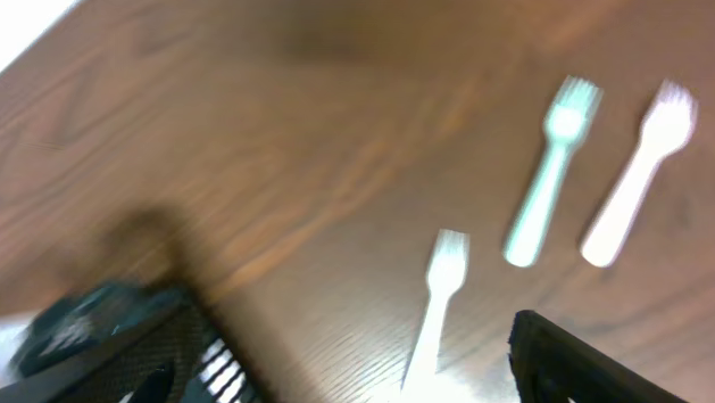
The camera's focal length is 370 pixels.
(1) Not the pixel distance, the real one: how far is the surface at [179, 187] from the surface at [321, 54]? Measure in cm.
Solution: 18.9
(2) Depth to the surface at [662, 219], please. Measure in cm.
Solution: 30.4
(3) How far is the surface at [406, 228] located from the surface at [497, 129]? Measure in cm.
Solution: 11.7
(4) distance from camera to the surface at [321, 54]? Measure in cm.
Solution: 34.3
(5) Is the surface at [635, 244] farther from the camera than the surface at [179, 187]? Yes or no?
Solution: no
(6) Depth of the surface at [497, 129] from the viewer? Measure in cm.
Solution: 32.2
